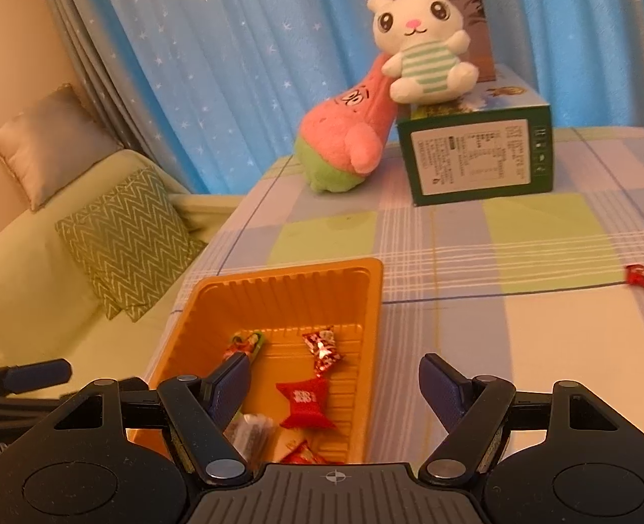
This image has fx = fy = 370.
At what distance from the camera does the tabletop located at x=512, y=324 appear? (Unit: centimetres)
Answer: It's roughly 32.9 centimetres from the lens.
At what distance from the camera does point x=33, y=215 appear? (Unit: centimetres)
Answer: It's roughly 101.3 centimetres from the lens.
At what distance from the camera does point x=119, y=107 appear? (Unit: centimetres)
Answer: It's roughly 124.5 centimetres from the lens.
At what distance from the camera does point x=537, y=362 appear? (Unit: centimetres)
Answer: It's roughly 28.8 centimetres from the lens.
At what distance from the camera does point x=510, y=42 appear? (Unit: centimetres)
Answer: It's roughly 54.2 centimetres from the lens.
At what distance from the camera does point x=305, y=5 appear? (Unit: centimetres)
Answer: It's roughly 71.5 centimetres from the lens.
